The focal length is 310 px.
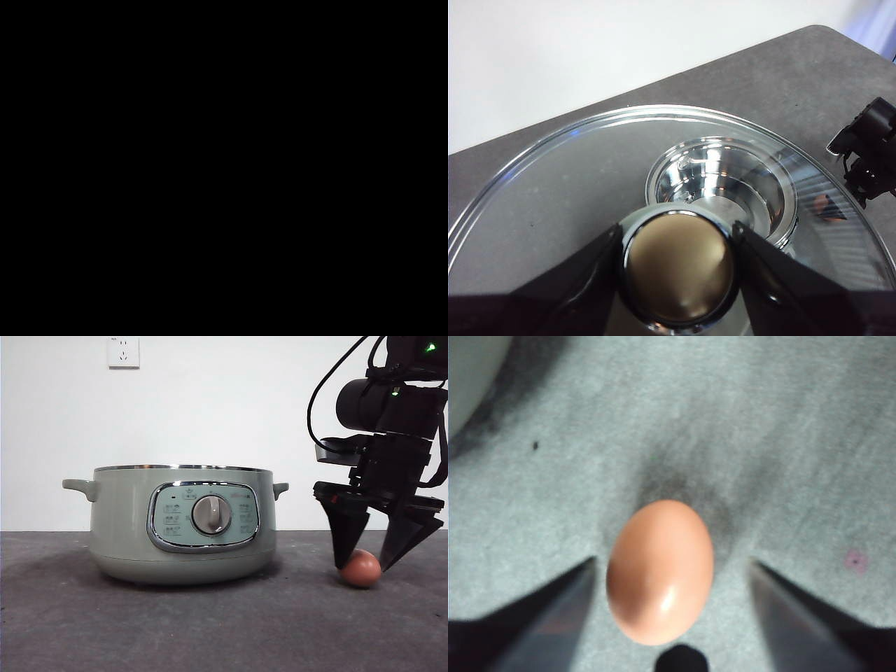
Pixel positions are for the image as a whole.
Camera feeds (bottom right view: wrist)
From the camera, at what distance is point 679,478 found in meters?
0.147

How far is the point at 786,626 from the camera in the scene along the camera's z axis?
0.317 feet

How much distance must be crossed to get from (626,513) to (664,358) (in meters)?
0.073

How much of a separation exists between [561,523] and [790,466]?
111 millimetres

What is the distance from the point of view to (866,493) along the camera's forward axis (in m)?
0.142

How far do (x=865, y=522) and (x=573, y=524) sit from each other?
136mm

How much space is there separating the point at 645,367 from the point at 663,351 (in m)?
0.011

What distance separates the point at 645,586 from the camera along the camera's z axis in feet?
0.378

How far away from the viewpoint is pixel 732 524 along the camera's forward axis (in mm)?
148

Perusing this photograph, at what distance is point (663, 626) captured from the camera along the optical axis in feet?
0.394

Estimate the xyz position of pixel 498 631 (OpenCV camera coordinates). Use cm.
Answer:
(-3.7, 2.6, 6.5)

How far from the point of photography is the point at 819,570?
0.481 ft

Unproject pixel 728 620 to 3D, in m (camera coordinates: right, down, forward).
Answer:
(0.024, 0.056, 0.152)

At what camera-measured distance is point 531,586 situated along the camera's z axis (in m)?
0.157

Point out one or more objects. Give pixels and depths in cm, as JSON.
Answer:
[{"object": "egg", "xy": [660, 571], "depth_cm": 11.5}]
